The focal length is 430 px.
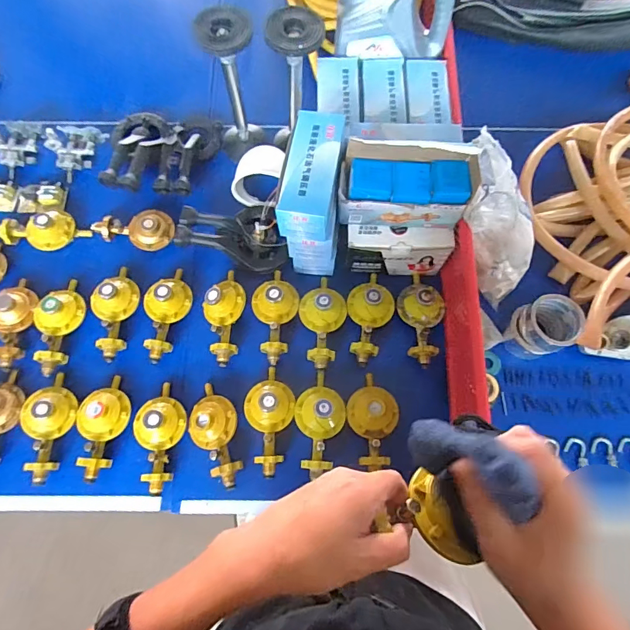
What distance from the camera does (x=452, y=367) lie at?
0.737 m

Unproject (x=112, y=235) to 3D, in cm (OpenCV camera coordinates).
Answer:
(-39.2, -15.3, 83.5)

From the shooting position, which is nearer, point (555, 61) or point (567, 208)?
point (567, 208)

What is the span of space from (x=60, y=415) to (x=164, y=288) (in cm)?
26.4

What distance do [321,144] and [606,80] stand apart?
83.2 cm

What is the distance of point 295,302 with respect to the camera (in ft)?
2.555

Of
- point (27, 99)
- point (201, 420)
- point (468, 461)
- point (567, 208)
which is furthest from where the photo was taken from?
point (27, 99)

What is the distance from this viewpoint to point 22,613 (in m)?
1.393

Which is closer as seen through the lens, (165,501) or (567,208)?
(165,501)

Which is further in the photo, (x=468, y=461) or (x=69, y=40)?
(x=69, y=40)

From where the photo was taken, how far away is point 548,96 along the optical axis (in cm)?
108.6

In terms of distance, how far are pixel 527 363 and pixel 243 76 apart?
0.912 m

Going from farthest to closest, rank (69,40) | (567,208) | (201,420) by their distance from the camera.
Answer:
1. (69,40)
2. (567,208)
3. (201,420)

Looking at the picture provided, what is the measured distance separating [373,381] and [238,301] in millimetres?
276

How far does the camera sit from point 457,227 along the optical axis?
71.7 cm

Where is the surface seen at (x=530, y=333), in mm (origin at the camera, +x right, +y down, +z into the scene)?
(362, 31, 728)

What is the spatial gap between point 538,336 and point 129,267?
759mm

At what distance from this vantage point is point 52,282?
82.6 centimetres

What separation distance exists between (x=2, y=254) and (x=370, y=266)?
2.308 ft

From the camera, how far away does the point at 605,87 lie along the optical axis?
103.5cm

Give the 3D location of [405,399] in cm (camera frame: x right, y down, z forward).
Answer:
(16.1, 15.0, 76.7)

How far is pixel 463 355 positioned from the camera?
69.6 centimetres

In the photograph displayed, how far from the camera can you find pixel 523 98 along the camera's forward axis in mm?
1103
